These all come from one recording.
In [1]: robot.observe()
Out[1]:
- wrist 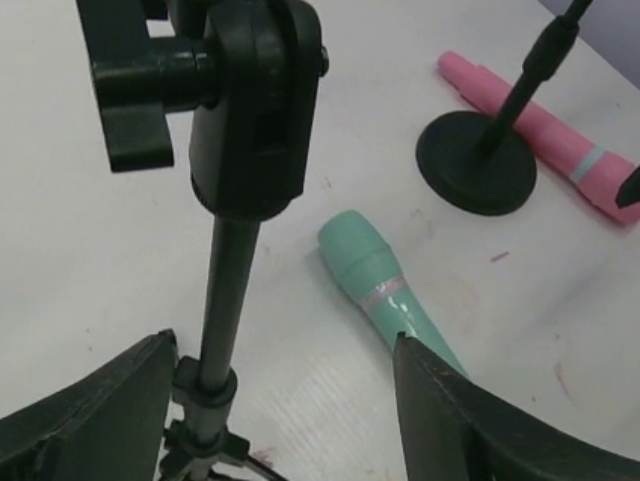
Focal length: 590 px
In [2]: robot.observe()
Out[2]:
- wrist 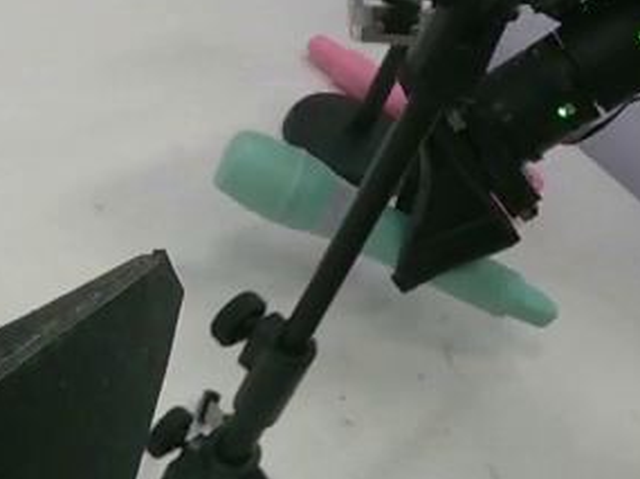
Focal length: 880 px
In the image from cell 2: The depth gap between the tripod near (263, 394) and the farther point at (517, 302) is 24 centimetres.
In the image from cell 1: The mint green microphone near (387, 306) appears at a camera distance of 40 centimetres.
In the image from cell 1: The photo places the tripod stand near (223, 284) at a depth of 15 centimetres.
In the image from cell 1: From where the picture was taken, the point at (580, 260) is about 50 centimetres away.
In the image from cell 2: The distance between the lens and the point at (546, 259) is 69 centimetres.
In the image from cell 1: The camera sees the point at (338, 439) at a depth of 38 centimetres.
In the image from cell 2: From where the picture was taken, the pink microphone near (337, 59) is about 75 centimetres away.
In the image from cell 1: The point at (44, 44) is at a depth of 51 centimetres.
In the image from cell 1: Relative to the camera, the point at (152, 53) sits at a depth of 9 centimetres.
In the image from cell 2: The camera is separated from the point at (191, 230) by 58 centimetres.
